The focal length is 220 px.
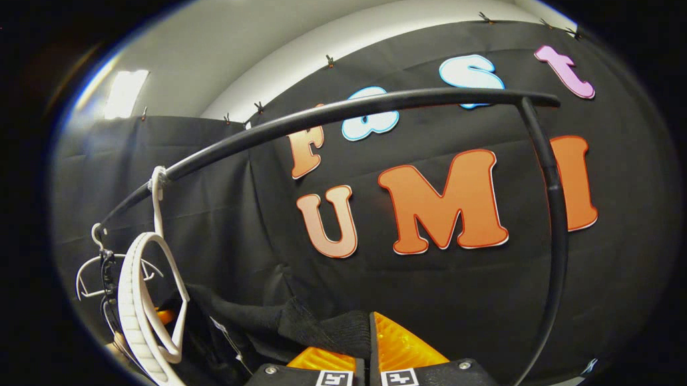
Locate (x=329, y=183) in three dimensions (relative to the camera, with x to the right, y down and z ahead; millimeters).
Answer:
(-59, -45, 871)

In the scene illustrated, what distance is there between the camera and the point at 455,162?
562 millimetres

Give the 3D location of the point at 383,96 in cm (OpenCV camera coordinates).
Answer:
(3.0, -9.1, 15.6)

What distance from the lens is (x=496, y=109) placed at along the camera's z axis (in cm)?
48.6

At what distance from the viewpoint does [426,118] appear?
62.9 centimetres

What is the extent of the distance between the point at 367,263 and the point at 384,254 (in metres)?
0.087

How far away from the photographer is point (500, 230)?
47.6cm

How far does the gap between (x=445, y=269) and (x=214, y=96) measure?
2704 mm

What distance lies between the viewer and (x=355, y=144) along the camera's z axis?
2.617 ft

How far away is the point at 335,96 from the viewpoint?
0.883 meters

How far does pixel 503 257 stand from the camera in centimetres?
46.8

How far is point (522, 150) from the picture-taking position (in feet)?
1.457

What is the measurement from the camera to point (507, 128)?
470 millimetres

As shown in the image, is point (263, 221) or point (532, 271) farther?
point (263, 221)

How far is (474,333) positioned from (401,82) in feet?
3.608

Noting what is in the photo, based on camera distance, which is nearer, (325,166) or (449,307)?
(449,307)

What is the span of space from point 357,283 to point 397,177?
49.2 centimetres

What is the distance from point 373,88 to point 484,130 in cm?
47.0

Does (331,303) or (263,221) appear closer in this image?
(331,303)

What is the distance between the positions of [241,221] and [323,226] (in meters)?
0.563

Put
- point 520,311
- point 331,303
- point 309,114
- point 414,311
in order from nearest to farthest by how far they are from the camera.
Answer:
point 309,114 → point 520,311 → point 414,311 → point 331,303

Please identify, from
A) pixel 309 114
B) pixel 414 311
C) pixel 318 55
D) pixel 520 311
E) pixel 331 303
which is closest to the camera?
pixel 309 114

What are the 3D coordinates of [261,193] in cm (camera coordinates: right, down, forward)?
(-48.3, -0.6, 119.3)
